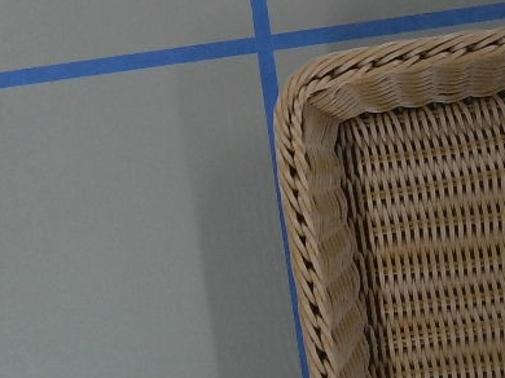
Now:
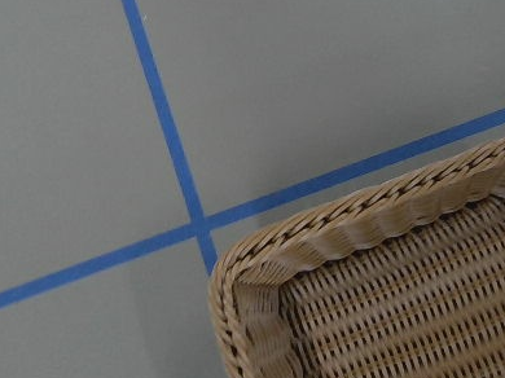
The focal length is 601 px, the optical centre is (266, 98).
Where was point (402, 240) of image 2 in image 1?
[484, 101]
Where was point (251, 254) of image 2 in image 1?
[331, 75]
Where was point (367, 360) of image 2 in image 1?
[418, 216]
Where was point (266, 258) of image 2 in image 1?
[344, 84]
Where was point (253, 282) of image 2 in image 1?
[321, 108]
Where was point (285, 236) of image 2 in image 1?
[372, 64]
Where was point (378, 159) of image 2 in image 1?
[476, 11]
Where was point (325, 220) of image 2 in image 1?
[421, 56]
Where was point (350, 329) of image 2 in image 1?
[407, 181]
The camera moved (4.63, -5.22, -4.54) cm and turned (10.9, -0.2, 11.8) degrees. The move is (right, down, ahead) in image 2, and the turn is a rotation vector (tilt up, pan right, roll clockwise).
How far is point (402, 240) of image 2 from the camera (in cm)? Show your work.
In image 1: (484, 101)
Lens distortion: small
Corrected for the turn = (484, 101) rotated by (-10.9, 0.2, -11.8) degrees = (497, 170)
Parallax in x = 497 - 402 = 95 px
Pixels from centre = 497 - 266 = 231 px
Depth = (focal length · move right - pixels from centre · move ahead) / parallax = (601 · 4.63 - 231 · (-4.54)) / 95 = (2782.63 - (-1048.74)) / 95 = 3831.37 / 95 = 40.3 cm
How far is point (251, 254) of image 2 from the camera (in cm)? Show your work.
In image 1: (331, 75)
Lens distortion: small
Corrected for the turn = (331, 75) rotated by (-10.9, 0.2, -11.8) degrees = (339, 176)
Parallax in x = 339 - 251 = 88 px
Pixels from centre = 339 - 266 = 73 px
Depth = (focal length · move right - pixels from centre · move ahead) / parallax = (601 · 4.63 - 73 · (-4.54)) / 88 = (2782.63 - (-331.42)) / 88 = 3114.05 / 88 = 35.4 cm
